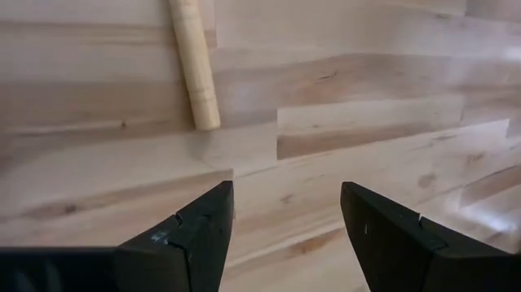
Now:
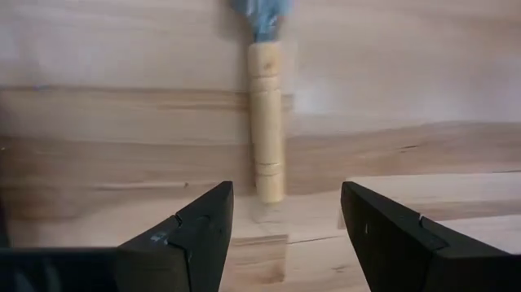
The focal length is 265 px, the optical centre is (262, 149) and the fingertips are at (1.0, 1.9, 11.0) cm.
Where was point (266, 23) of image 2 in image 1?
out of view
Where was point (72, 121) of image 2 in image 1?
out of view
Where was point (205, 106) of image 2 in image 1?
[131, 41]
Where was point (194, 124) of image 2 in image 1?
[122, 60]
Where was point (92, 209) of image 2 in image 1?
[26, 158]
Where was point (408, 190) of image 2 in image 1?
[332, 118]
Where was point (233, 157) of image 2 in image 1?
[166, 93]
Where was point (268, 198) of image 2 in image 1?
[206, 127]
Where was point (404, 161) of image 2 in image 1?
[322, 91]
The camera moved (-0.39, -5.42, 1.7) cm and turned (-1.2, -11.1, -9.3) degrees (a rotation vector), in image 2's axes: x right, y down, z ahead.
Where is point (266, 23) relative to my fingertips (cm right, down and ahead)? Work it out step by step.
Match in image 1: out of view, so can't triangulate
Depth by eye ≈ 14.5 cm
Right of the camera = (x - centre x) × depth / focal length = (266 - 262) × 14.5 / 265 = 0.2 cm
Down from the camera = (y - centre y) × depth / focal length = (23 - 149) × 14.5 / 265 = -6.9 cm
Offset = (right, down, depth) - fingertips = (0.2, -6.9, 14.5) - (1.0, 1.9, 11.0) = (-0.8, -8.8, 3.5) cm
Between the fingers? no
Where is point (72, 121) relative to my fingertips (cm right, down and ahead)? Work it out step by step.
Match in image 1: out of view, so can't triangulate
Depth by eye ≈ 14.0 cm
Right of the camera ≈ -10.2 cm
Down from the camera ≈ -1.5 cm
Offset = (right, down, depth) - fingertips = (-10.2, -1.5, 14.0) - (1.0, 1.9, 11.0) = (-11.2, -3.4, 3.0) cm
Between the fingers? no
